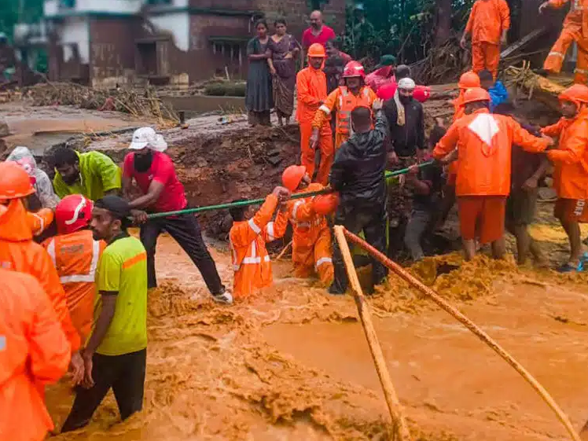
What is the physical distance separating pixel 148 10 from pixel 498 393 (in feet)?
60.7

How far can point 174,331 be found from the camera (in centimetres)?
588

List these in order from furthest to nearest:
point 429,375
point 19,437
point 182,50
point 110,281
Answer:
point 182,50 > point 429,375 > point 110,281 > point 19,437

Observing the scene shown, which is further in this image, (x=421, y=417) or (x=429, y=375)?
(x=429, y=375)

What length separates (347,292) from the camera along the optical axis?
6516mm

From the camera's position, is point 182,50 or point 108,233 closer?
point 108,233

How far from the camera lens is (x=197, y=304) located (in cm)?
649

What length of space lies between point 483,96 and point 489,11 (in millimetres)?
3467

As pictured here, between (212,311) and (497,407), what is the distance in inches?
112

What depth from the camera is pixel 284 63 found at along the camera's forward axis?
9.99m

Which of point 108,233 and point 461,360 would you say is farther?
point 461,360

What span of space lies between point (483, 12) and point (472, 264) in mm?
4244

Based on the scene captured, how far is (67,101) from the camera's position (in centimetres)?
1741

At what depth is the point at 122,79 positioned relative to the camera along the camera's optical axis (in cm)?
2107

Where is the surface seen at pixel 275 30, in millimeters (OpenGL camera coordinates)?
(-267, 2741, -10163)

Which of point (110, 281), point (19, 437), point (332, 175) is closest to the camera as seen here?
point (19, 437)

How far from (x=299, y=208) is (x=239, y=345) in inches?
65.5

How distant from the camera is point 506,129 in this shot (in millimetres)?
6397

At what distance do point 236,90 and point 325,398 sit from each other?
1312cm

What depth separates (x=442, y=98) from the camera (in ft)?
33.8

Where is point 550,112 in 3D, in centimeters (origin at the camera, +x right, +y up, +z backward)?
(317, 134, -876)

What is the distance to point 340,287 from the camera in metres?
6.51

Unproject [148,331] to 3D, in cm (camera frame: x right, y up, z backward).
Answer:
(-121, -93, -589)
